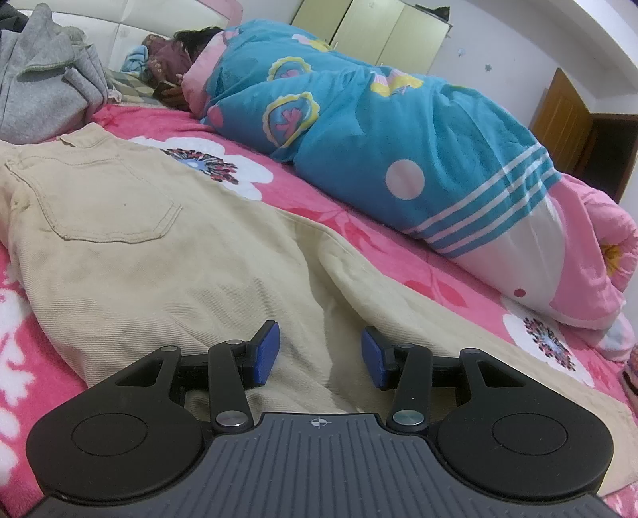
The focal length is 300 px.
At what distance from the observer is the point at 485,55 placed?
1.86 m

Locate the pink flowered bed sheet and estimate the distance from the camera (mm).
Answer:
(327, 207), 442 mm

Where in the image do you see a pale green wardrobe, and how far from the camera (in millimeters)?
(370, 31), 1651 millimeters

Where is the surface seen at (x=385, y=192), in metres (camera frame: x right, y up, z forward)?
(0.099, 0.102, 0.431)

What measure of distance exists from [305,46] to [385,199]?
541 mm

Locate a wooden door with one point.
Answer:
(566, 116)

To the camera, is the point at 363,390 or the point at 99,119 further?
the point at 99,119

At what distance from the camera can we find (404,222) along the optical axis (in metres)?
0.44

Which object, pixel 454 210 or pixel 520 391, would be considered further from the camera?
pixel 454 210

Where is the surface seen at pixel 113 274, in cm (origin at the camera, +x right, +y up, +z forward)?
(-10.2, -0.7, 12.2)

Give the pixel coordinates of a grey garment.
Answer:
(43, 87)

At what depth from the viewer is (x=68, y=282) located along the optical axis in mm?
101

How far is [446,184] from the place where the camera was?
1.264 feet

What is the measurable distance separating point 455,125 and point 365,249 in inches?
9.23

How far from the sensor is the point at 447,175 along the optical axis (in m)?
0.38

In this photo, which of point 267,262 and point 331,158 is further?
point 331,158

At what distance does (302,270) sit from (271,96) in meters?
0.43

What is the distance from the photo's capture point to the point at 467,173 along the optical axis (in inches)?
14.69

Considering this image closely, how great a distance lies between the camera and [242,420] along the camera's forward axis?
6.2 centimetres

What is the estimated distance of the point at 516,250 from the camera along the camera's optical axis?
38.0 cm

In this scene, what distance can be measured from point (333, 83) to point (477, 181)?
324mm
